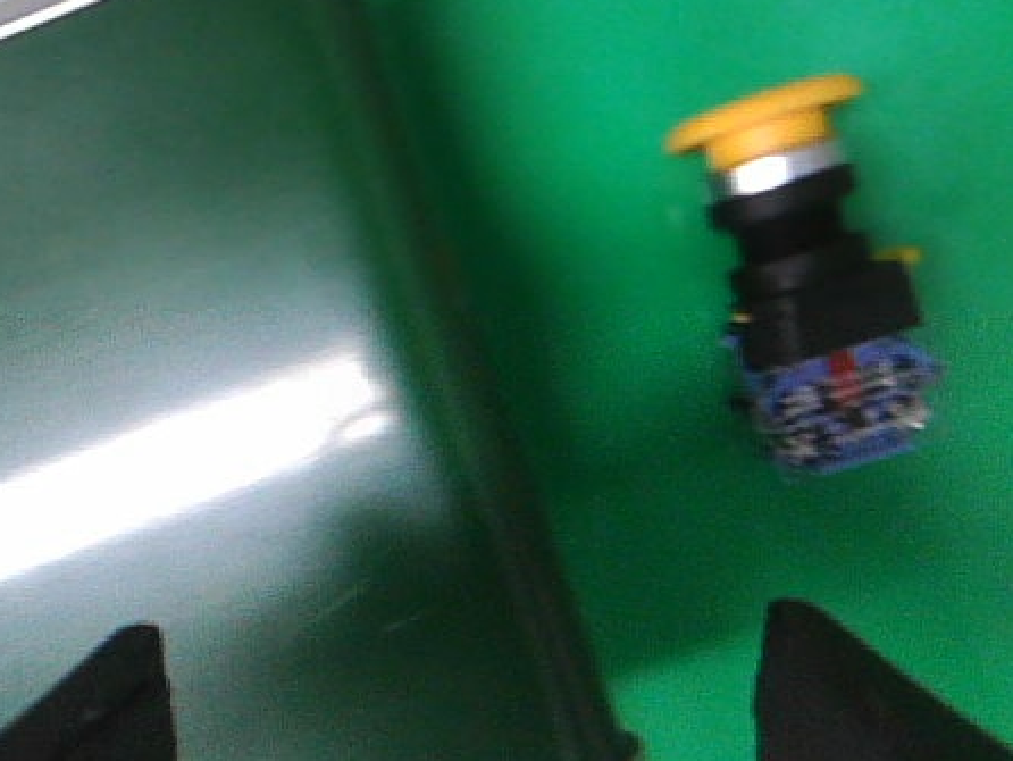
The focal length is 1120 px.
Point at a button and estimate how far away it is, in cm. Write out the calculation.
Pixel: (807, 273)
Edges: (762, 92), (862, 465)
Span in the image = sqrt((862 - 762)**2 + (465 - 92)**2) = 386 px
Actual span ~ 7.5 cm
Distance = focal length * actual span / span in the image = 1120 * 7.5 / 386 = 21.8 cm
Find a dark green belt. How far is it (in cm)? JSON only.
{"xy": [98, 398], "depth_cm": 18.7}
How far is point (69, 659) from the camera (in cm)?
18.7
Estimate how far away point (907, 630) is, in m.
0.251
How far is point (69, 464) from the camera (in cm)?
18.7
